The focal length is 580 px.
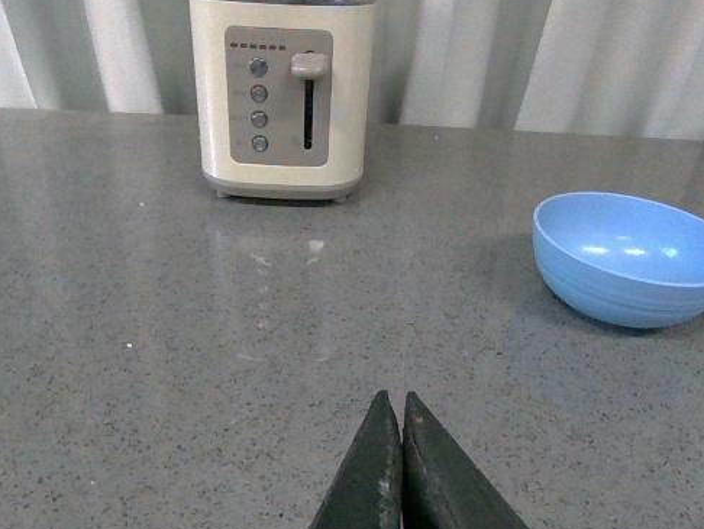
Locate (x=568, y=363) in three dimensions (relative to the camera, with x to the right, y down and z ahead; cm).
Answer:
(13.4, 6.1, 35.9)

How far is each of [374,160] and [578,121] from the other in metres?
0.32

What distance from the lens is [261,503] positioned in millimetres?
256

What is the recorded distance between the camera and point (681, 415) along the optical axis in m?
0.32

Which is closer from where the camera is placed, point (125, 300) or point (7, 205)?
point (125, 300)

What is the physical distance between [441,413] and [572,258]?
130mm

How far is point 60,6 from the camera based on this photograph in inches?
28.51

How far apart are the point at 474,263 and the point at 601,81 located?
0.45 metres

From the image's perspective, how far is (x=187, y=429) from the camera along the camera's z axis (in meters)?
0.29

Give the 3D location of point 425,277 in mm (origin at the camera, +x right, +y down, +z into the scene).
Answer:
(56, 10, 444)

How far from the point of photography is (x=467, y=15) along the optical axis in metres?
0.71

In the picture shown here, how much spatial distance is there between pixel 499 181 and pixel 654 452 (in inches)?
15.11

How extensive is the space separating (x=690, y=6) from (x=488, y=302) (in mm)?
554

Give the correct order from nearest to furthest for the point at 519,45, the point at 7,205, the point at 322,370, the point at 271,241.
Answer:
the point at 322,370 → the point at 271,241 → the point at 7,205 → the point at 519,45

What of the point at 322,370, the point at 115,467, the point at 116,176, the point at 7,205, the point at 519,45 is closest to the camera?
the point at 115,467

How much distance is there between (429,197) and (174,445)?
0.37m

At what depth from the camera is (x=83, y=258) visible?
441mm

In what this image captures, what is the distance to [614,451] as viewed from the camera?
11.69 inches

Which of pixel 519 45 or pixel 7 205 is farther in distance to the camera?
pixel 519 45

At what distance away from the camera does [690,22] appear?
727 mm

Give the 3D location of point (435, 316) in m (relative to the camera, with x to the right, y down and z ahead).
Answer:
(0.057, 0.036, 0.396)

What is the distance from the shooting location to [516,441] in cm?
29.9

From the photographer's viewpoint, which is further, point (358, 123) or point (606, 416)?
point (358, 123)
